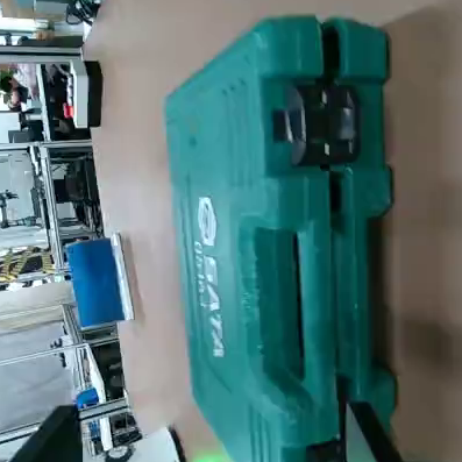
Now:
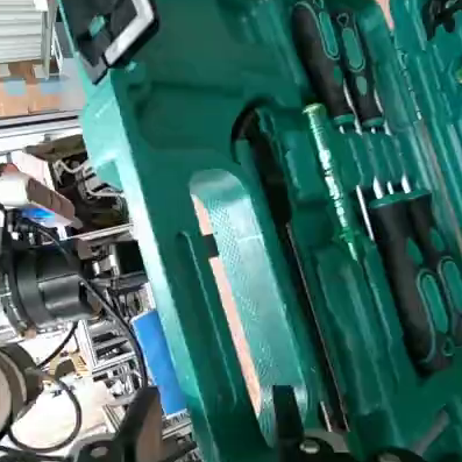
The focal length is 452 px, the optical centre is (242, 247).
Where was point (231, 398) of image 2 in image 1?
moved
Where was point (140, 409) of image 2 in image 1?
on the gripper
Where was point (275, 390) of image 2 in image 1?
on the gripper
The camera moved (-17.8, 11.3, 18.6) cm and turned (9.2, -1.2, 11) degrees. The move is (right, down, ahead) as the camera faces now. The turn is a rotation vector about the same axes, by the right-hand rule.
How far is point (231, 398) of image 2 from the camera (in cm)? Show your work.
Same point in image 1: it moved, so can't triangulate
Depth ≈ 14.6 cm
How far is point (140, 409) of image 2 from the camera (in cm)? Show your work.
Same point in image 1: it moves with the camera, so can't triangulate
Depth ≈ 13.1 cm
